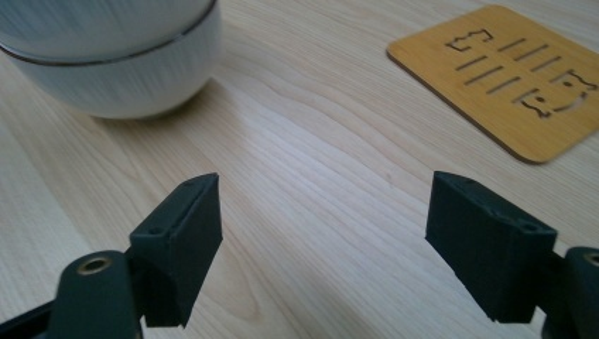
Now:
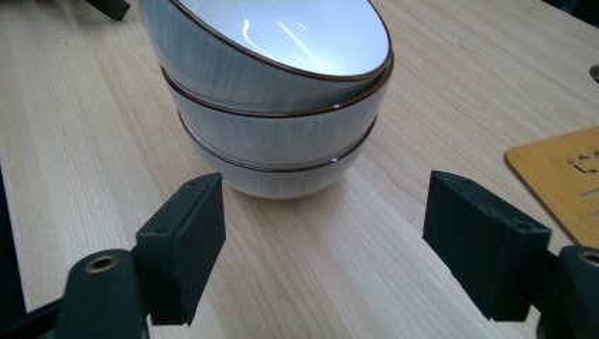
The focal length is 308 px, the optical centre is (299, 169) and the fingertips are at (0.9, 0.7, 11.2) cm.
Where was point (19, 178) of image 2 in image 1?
out of view
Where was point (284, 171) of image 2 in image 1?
[107, 62]
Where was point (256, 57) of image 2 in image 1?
out of view
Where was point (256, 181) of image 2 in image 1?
[88, 85]
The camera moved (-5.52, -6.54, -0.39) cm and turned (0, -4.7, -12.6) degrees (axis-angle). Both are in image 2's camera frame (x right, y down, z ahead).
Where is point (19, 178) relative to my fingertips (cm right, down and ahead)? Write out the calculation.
In image 1: out of view, so can't triangulate
Depth by eye ≈ 20.6 cm
Right of the camera ≈ -18.9 cm
Down from the camera ≈ 0.6 cm
From the fingertips = (right, down, depth) - fingertips = (-18.9, 0.6, 20.6) - (0.9, 0.7, 11.2) = (-19.8, -0.1, 9.4) cm
Would closing now pinch that exact spot? no
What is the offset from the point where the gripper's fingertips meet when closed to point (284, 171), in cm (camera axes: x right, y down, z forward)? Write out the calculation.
In image 1: (107, 62)
Lens distortion: small
With the camera's turn undone = (107, 62) rotated by (0, 4.7, 12.6) degrees = (166, 32)
Parallax in y = 32 - 171 = -139 px
Pixels from centre = 32 - 169 = -137 px
Depth = (focal length × move down - pixels from centre × move ahead) / parallax = (308 × (-6.54) - (-137) × (-0.39)) / (-139) = (-2014.32 - 53.43) / (-139) = -2067.75 / (-139) = 14.9 cm
Right of the camera = (x - centre x) × depth / focal length = (284 - 299) × 14.9 / 308 = -0.7 cm
Down from the camera = (y - centre y) × depth / focal length = (171 - 169) × 14.9 / 308 = 0.1 cm
From the fingertips = (right, down, depth) - fingertips = (-0.7, 0.1, 14.9) - (0.9, 0.7, 11.2) = (-1.6, -0.6, 3.7) cm
Would closing now pinch that exact spot? no
